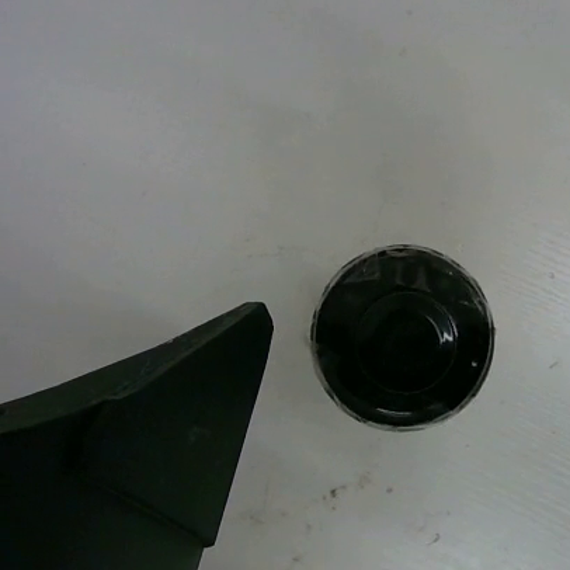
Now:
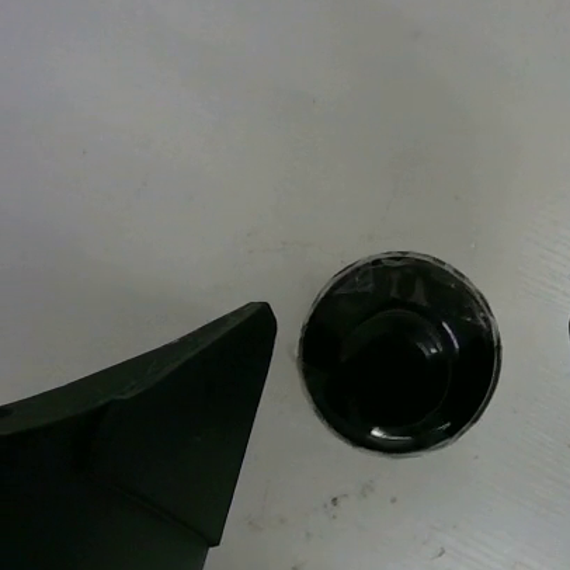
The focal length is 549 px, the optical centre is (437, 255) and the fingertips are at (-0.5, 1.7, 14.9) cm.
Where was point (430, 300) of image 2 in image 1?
[431, 287]
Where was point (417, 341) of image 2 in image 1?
[427, 315]
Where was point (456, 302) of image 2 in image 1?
[454, 288]
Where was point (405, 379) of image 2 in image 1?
[410, 357]
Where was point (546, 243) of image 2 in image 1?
[527, 244]
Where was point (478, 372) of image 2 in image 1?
[474, 351]
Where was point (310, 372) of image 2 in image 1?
[324, 354]
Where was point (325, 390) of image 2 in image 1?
[337, 371]
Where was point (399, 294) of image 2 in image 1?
[403, 281]
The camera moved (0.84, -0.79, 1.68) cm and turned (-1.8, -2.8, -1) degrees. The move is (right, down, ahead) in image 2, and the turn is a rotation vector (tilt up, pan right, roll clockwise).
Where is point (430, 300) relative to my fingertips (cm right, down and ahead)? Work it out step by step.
In image 1: (431, 287)
Lens distortion: small
With the camera's turn undone = (431, 287) rotated by (1.8, 2.8, 1) degrees = (457, 270)
Disparity in y = 270 − 300 = -30 px
Pixels from centre = 270 − 255 = 15 px
Depth = (focal length × move down − pixels from centre × move ahead) ÷ disparity = (549 × (-0.79) − 15 × 1.68) ÷ (-30) = (-433.71 − 25.2) ÷ (-30) = -458.91 ÷ (-30) = 15.3 cm
Right of the camera = (x − centre x) × depth ÷ focal length = (430 − 437) × 15.3 ÷ 549 = -0.2 cm
Down from the camera = (y − centre y) × depth ÷ focal length = (300 − 255) × 15.3 ÷ 549 = 1.3 cm
Offset = (right, down, depth) − fingertips = (-0.2, 1.3, 15.3) − (-0.5, 1.7, 14.9) = (0.3, -0.4, 0.4) cm
Would the fingertips close on that exact spot? maybe
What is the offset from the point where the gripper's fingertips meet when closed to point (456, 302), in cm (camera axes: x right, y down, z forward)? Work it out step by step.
In image 1: (454, 288)
Lens distortion: small
With the camera's turn undone = (454, 288) rotated by (1.8, 2.8, 1) degrees = (480, 271)
Disparity in y = 271 − 302 = -31 px
Pixels from centre = 271 − 255 = 16 px
Depth = (focal length × move down − pixels from centre × move ahead) ÷ disparity = (549 × (-0.79) − 16 × 1.68) ÷ (-31) = (-433.71 − 26.88) ÷ (-31) = -460.59 ÷ (-31) = 14.9 cm
Right of the camera = (x − centre x) × depth ÷ focal length = (456 − 437) × 14.9 ÷ 549 = 0.5 cm
Down from the camera = (y − centre y) × depth ÷ focal length = (302 − 255) × 14.9 ÷ 549 = 1.3 cm
Offset = (right, down, depth) − fingertips = (0.5, 1.3, 14.9) − (-0.5, 1.7, 14.9) = (1.0, -0.4, 0.0) cm
Would the fingertips close on that exact spot? yes
